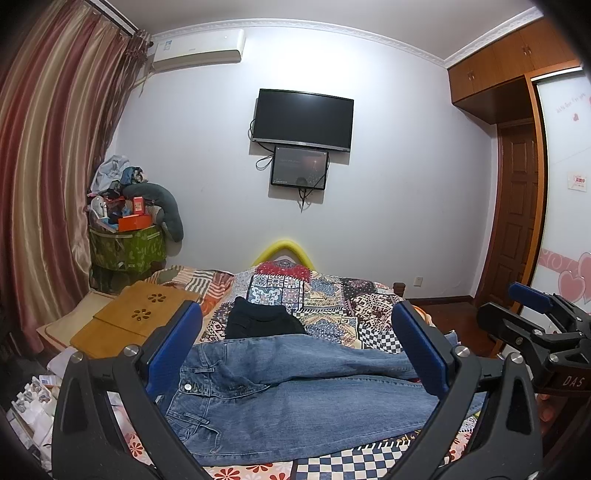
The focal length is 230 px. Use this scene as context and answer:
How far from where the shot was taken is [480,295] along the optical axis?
178.9 cm

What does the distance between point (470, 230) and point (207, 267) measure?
8.326 feet

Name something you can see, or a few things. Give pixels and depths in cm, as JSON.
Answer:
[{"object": "TV", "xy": [303, 120], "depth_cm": 149.4}, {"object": "folded black garment", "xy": [262, 321], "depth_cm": 67.7}, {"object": "patchwork quilt", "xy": [332, 295], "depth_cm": 91.0}, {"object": "bamboo lap tray", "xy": [137, 318], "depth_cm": 60.4}, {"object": "cluttered green bin", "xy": [126, 244], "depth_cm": 121.5}]

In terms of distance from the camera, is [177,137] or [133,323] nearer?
[133,323]

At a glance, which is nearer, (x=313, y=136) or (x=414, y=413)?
(x=414, y=413)

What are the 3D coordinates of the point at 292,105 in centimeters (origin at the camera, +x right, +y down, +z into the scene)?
(-3.0, -97.0, 146.7)

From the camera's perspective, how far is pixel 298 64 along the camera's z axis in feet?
4.765

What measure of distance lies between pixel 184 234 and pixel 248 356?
149.3 cm

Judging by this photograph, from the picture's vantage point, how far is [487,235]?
181.8 cm

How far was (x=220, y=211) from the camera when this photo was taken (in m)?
1.675

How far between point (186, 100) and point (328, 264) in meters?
1.819

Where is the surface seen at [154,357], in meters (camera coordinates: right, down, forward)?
(-0.055, 0.046, 0.065)

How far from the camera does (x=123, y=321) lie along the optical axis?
0.562m

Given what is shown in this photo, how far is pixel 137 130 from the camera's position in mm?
1478

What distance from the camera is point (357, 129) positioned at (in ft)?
5.219

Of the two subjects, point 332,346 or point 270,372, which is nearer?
point 270,372

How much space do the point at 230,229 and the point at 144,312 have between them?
1.110 m

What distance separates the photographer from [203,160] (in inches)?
62.43
